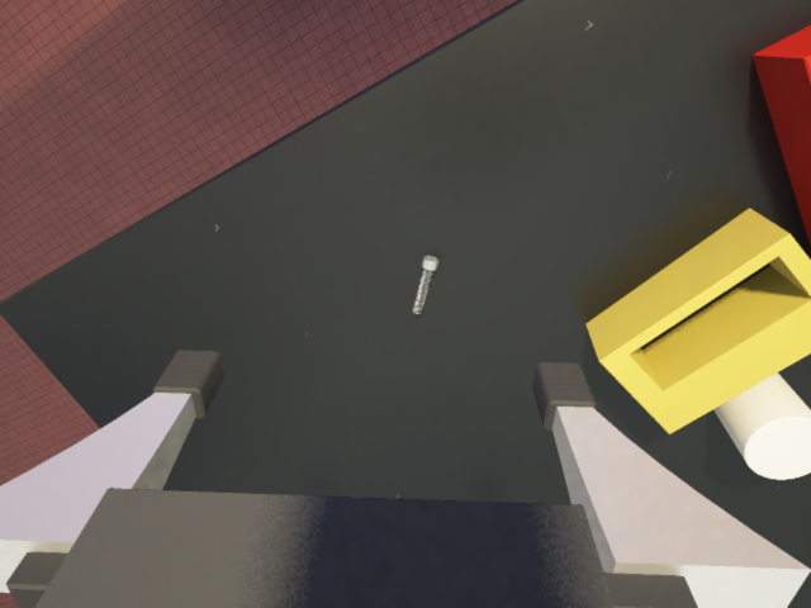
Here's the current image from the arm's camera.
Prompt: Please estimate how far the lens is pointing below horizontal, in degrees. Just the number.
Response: 63

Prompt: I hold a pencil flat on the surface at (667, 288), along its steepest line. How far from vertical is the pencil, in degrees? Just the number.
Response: 0

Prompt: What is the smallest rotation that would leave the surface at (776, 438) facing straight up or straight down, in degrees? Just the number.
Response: 0

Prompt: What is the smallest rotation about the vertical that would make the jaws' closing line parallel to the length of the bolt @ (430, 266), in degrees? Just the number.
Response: 78

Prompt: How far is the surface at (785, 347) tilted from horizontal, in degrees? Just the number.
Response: 0

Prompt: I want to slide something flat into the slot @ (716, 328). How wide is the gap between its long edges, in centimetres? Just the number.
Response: 3.0

